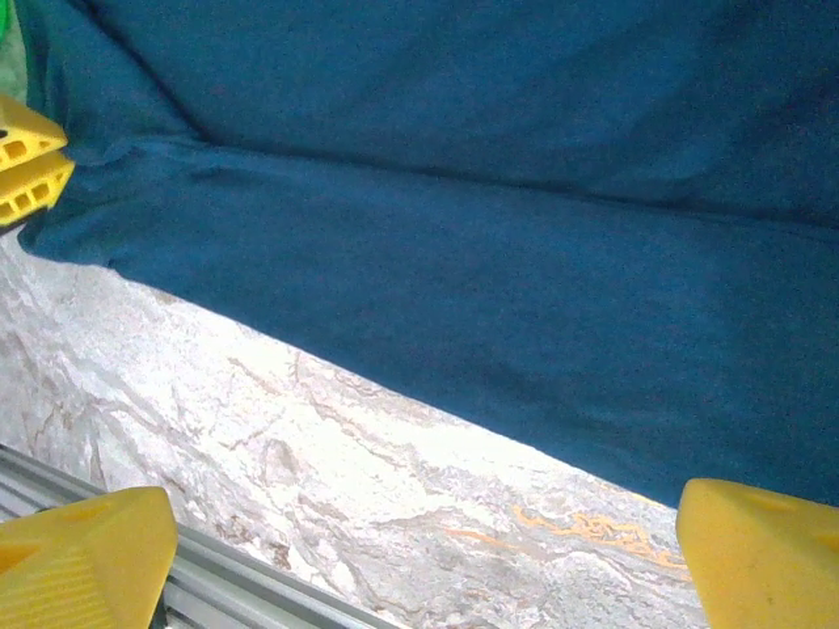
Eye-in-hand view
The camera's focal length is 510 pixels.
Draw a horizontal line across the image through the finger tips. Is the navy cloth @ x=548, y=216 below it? No.
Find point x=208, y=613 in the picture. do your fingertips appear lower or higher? In the picture, the fingertips appear higher than point x=208, y=613.
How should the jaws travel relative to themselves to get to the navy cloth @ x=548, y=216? 4.6cm to the right, 2.4cm up and 11.7cm forward in the hand's frame.
